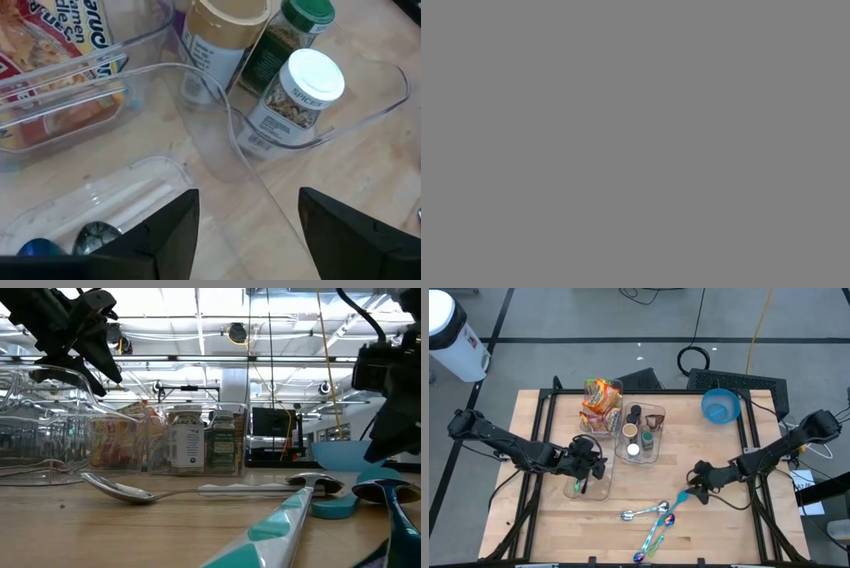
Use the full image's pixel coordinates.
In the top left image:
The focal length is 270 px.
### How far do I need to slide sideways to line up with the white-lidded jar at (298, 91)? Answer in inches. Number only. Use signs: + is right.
1.6

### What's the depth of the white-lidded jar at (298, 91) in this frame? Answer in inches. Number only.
6.9

